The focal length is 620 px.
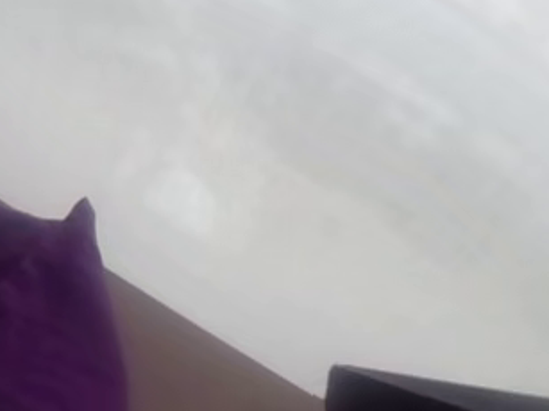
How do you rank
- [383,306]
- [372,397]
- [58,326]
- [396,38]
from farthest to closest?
[383,306] > [396,38] > [58,326] > [372,397]

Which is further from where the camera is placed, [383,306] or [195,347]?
[383,306]

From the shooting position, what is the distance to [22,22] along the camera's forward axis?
574 mm

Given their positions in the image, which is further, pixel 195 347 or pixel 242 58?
pixel 242 58

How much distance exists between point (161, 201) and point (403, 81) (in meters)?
0.28

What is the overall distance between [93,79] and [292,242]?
0.852 feet

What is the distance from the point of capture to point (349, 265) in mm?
621

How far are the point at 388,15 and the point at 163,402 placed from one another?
1.169 feet

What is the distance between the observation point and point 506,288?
58.8 centimetres

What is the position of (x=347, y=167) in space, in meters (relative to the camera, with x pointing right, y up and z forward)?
(0.069, 0.035, 0.570)

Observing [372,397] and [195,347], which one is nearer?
[372,397]

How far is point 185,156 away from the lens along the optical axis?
1.994 feet

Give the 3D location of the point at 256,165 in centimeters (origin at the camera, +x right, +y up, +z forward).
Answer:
(-1.7, 3.9, 59.3)

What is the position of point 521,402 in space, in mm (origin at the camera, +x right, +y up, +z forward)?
(33, -24, 72)

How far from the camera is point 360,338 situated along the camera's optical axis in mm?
673

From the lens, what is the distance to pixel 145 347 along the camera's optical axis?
39.1cm

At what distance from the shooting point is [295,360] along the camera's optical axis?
714 mm

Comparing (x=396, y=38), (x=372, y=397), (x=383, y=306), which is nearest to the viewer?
(x=372, y=397)

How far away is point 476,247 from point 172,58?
34.0 centimetres

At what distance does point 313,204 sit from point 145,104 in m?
0.19

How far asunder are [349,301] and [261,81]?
0.821ft

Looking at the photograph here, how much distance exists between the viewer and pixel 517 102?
19.91 inches

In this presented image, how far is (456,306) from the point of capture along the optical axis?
2.006 ft
